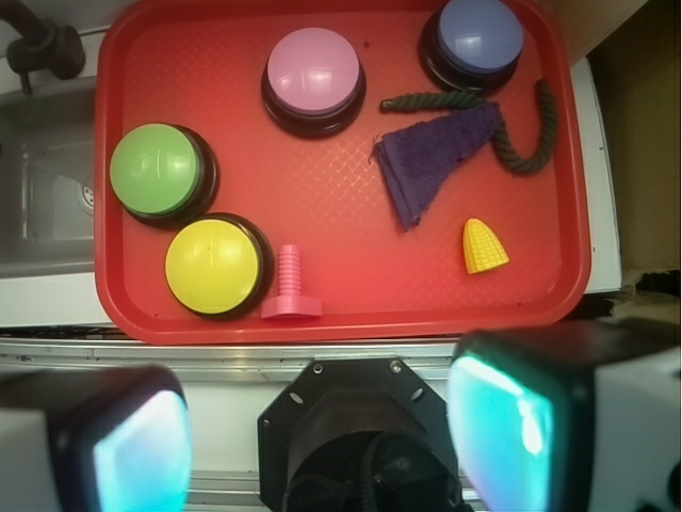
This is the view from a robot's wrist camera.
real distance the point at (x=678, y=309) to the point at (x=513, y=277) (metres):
0.151
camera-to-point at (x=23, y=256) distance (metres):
0.290
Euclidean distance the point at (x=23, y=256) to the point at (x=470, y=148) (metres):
0.391
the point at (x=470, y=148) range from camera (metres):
0.275
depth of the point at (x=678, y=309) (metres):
0.271
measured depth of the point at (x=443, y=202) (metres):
0.294
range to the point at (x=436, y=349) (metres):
0.279
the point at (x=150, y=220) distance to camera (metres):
0.282
